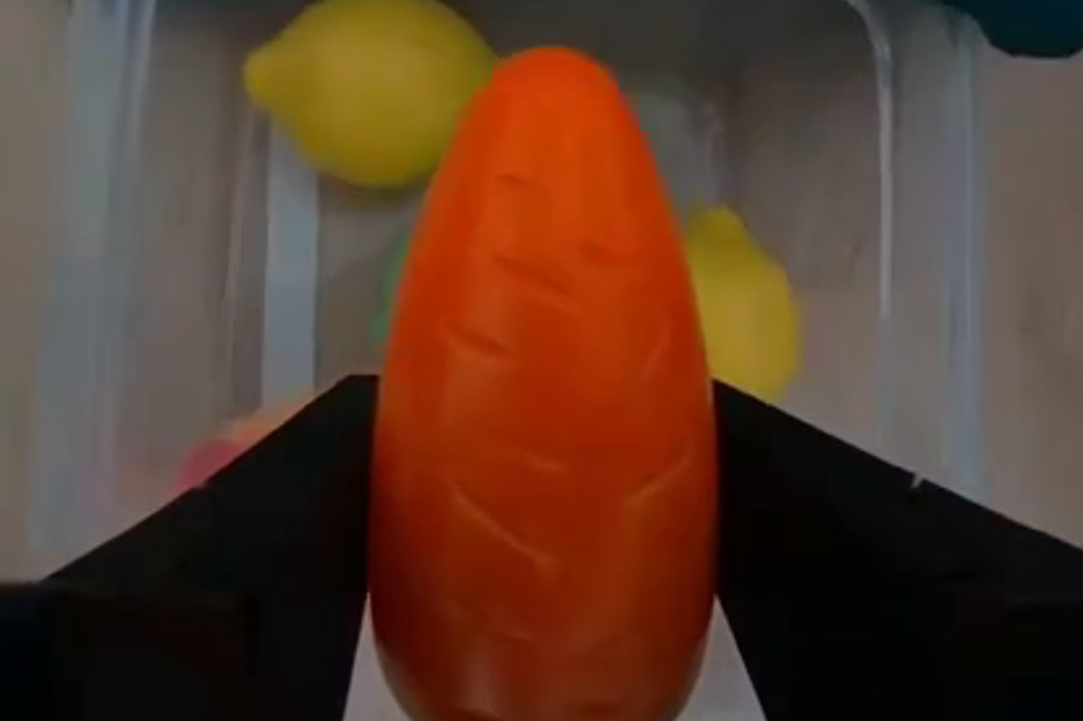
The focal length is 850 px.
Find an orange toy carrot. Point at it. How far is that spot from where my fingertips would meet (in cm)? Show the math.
Where the fingertips would meet: pixel (536, 422), depth ≈ 11.0 cm
Orange toy carrot: pixel (546, 386), depth ≈ 7.8 cm
Ahead = object depth − fingertip depth = 7.8 − 11.0 = -3.2 cm
Right of the fingertips ≈ -0.2 cm
Down from the fingertips ≈ -0.9 cm
Distance = √(ahead² + right² + down²) = √((-3.2)² + (-0.2)² + (-0.9)²) = 3.3 cm
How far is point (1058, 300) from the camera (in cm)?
25.3
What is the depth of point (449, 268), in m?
0.082
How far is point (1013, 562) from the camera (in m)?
0.060
